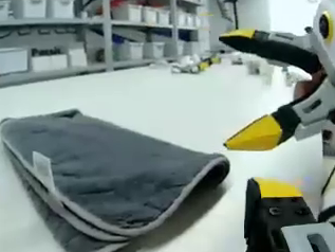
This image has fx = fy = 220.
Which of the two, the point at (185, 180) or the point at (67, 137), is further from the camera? point at (67, 137)
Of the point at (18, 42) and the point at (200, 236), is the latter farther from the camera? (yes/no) no
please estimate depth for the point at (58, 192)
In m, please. 0.183
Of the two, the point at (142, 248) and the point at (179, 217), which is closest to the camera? point at (142, 248)
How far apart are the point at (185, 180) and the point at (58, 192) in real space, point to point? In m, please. 0.114
